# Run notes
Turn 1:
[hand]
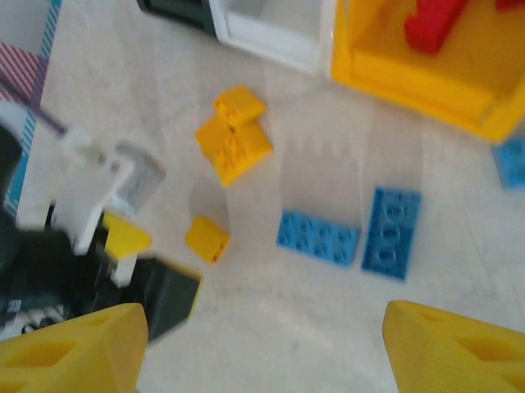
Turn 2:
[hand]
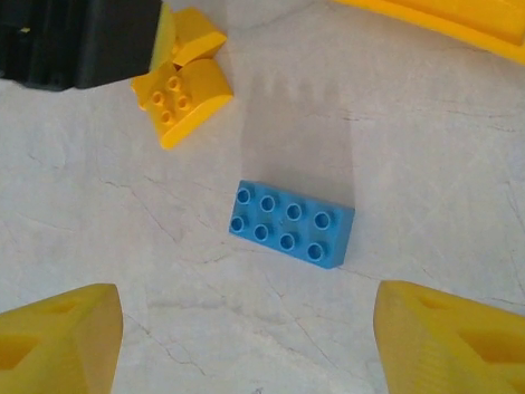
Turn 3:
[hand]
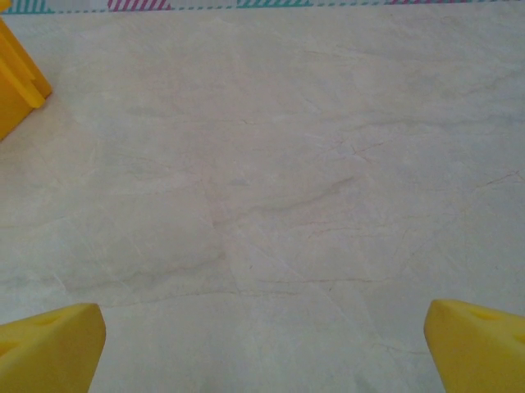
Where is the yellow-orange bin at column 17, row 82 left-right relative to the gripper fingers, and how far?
Left 7.8 inches
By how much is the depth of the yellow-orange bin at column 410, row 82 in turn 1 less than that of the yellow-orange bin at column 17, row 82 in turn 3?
2.0 inches
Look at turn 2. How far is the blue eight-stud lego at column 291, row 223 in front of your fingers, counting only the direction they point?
4.8 inches
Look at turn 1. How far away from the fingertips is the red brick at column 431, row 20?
8.5 inches
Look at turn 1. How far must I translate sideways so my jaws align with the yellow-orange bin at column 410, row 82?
Right 3.8 inches
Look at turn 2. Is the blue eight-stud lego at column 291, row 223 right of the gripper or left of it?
Right
